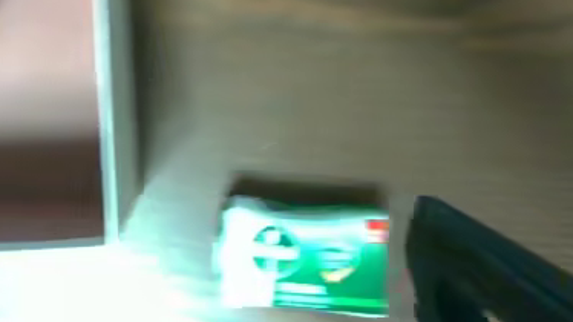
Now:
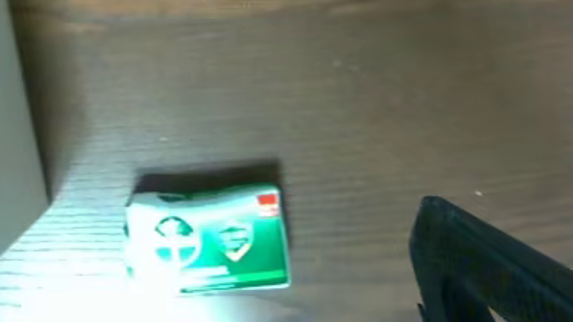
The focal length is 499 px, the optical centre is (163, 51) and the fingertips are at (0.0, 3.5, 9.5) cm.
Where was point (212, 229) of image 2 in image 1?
[313, 246]
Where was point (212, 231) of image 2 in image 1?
[313, 248]
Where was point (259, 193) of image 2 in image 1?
[369, 218]
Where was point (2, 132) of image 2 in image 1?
[121, 113]
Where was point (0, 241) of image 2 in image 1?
[120, 225]
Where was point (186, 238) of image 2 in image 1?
[286, 250]
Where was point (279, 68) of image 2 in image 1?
[397, 91]
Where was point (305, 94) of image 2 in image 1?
[420, 122]
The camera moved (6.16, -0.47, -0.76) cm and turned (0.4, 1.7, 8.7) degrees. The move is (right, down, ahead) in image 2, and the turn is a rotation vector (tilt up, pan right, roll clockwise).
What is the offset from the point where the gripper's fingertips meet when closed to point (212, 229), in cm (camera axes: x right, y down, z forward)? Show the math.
Match in image 1: (313, 246)
Lens distortion: small
Corrected for the turn = (313, 246) rotated by (-0.4, -1.7, -8.7) degrees = (325, 225)
Disparity in x = 325 - 212 = 113 px
Pixels from centre = 325 - 163 = 162 px
Depth = (focal length × move right - pixels from centre × move ahead) / disparity = (499 × 6.16 - 162 × (-0.76)) / 113 = (3073.84 - (-123.12)) / 113 = 3196.96 / 113 = 28.3 cm
Right of the camera = (x - centre x) × depth / focal length = (212 - 163) × 28.3 / 499 = 2.8 cm
Down from the camera = (y - centre y) × depth / focal length = (229 - 51) × 28.3 / 499 = 10.1 cm
From the fingertips = (right, down, depth) - fingertips = (2.8, 10.1, 28.3) - (0.0, 3.5, 9.5) = (2.8, 6.6, 18.8) cm
Is that point where the fingertips would close? no
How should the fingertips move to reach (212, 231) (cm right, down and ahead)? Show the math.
Match in image 1: (313, 248)
Lens distortion: small
Corrected for the turn = (313, 248) rotated by (-0.4, -1.7, -8.7) degrees = (325, 226)
Disparity in x = 325 - 212 = 113 px
Pixels from centre = 325 - 163 = 162 px
Depth = (focal length × move right - pixels from centre × move ahead) / disparity = (499 × 6.16 - 162 × (-0.76)) / 113 = (3073.84 - (-123.12)) / 113 = 3196.96 / 113 = 28.3 cm
Right of the camera = (x - centre x) × depth / focal length = (212 - 163) × 28.3 / 499 = 2.8 cm
Down from the camera = (y - centre y) × depth / focal length = (231 - 51) × 28.3 / 499 = 10.2 cm
From the fingertips = (right, down, depth) - fingertips = (2.8, 10.2, 28.3) - (0.0, 3.5, 9.5) = (2.8, 6.7, 18.8) cm
Is that point where the fingertips would close? no
